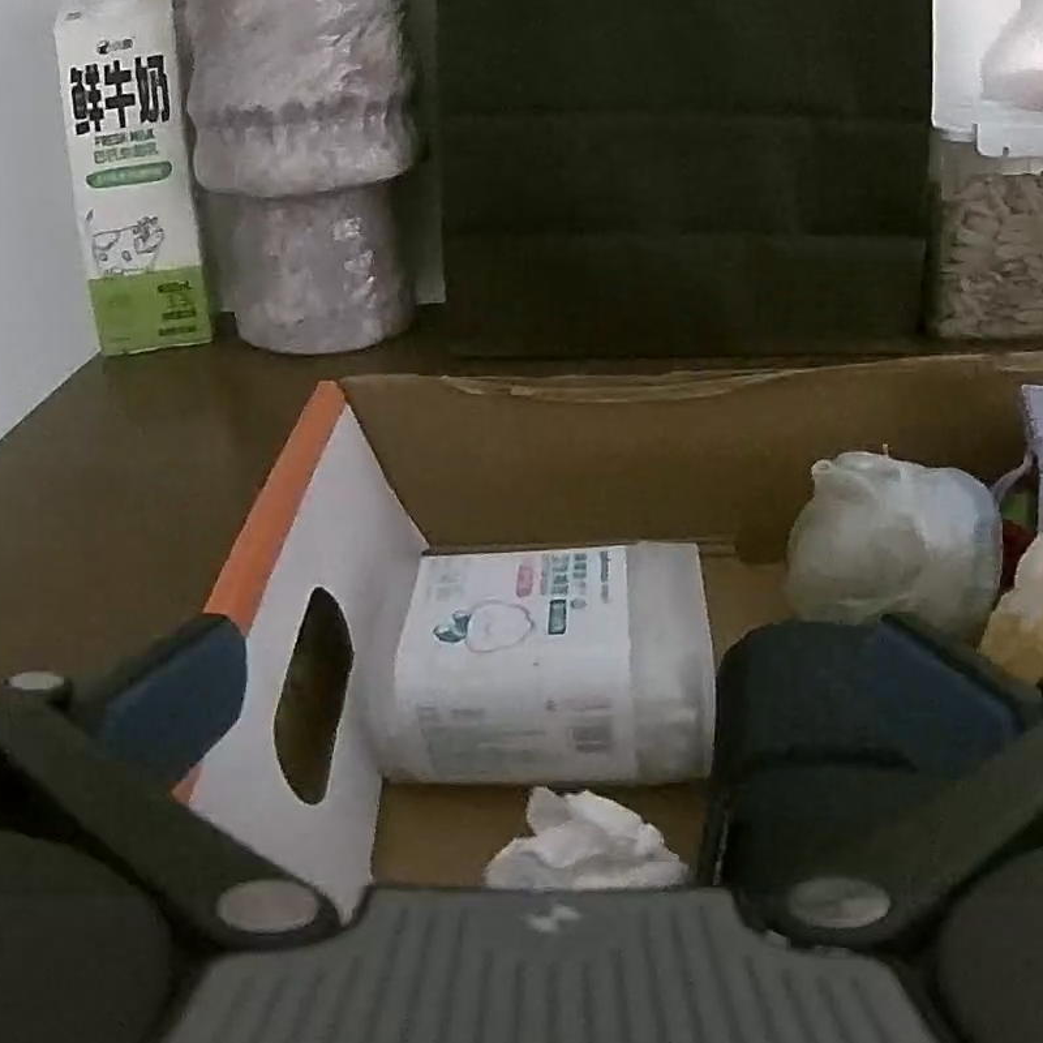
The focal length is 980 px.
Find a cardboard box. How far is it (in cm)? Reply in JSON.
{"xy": [269, 514], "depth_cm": 23.3}
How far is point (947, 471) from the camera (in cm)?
27.7
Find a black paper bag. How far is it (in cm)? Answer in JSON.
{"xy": [683, 43], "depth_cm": 46.2}
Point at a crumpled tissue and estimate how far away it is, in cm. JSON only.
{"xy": [587, 837], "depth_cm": 19.0}
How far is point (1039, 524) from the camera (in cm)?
25.8
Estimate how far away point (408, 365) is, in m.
0.520
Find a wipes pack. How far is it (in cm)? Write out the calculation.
Position in the image: (553, 661)
Opposite edges: (378, 675), (712, 661)
Size in pixels = √((712 - 378)² + (675 - 661)²) = 334 px
Actual size ≈ 7.9 cm
Depth = focal length · actual size / size in pixels = 980 · 7.9 / 334 = 23.2 cm
